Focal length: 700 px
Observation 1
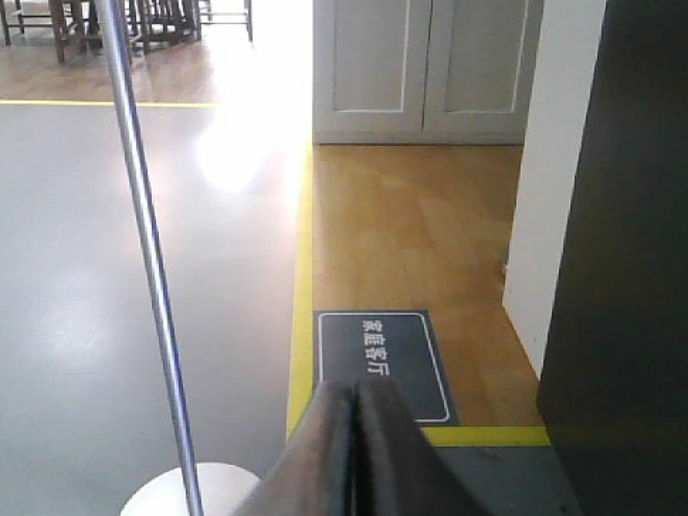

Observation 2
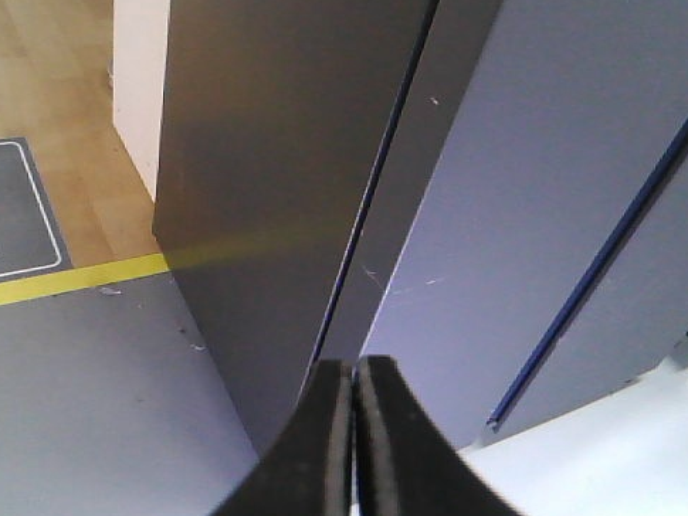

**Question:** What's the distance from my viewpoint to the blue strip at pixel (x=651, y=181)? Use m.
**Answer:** 0.87 meters

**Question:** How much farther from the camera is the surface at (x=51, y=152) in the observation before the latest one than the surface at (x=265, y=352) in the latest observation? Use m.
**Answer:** 1.93 meters

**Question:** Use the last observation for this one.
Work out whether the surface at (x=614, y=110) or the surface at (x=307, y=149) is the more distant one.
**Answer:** The surface at (x=307, y=149)

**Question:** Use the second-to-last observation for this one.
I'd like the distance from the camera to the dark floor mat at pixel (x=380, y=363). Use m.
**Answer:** 1.66 meters

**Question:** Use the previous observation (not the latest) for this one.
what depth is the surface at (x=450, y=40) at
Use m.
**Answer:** 2.83 meters

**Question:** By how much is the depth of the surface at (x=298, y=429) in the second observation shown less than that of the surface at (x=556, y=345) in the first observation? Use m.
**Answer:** 1.26 meters

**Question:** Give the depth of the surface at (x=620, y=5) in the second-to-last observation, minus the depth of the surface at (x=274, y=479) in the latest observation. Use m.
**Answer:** 0.98 meters

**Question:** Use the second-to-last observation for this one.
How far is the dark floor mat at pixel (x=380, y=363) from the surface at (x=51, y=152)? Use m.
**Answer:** 2.01 meters

